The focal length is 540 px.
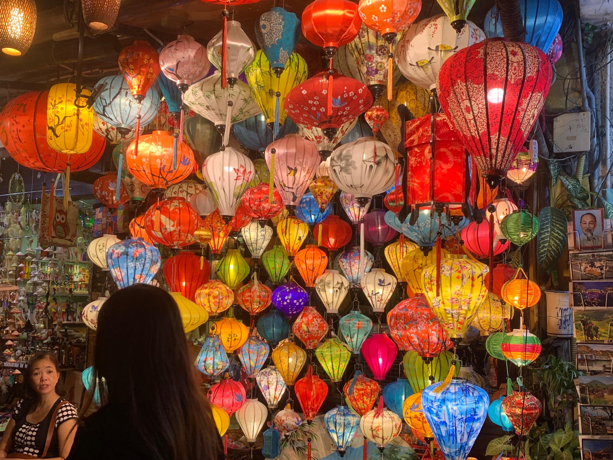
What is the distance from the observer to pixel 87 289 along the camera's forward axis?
7243 millimetres

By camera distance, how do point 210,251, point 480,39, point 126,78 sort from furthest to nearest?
point 210,251, point 126,78, point 480,39

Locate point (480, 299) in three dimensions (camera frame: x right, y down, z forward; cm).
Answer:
(92, 37, 287)

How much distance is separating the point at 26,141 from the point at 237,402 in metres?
2.21

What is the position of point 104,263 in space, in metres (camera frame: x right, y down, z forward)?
(-1.51, 0.25, 3.93)

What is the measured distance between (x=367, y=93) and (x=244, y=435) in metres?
2.94

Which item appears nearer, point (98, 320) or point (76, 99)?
point (98, 320)

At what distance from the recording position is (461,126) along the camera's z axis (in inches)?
83.1

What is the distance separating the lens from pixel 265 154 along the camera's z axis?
3171mm

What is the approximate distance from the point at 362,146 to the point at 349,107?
250 mm

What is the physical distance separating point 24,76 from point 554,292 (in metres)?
4.67

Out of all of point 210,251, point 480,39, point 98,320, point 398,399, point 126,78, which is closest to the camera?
point 98,320

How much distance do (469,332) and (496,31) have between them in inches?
86.9

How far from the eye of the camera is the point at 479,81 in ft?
6.66

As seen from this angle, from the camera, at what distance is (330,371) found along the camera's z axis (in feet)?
12.3

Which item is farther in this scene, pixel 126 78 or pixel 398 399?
pixel 398 399

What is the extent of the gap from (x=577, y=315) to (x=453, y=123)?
197cm

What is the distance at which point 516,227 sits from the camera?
11.4ft

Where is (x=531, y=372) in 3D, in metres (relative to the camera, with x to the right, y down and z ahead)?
(1.70, 1.08, 4.10)

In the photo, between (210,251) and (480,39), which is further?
(210,251)

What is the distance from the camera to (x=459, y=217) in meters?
2.94

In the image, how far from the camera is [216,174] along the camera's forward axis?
3.12 meters

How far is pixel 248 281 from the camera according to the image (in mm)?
6014
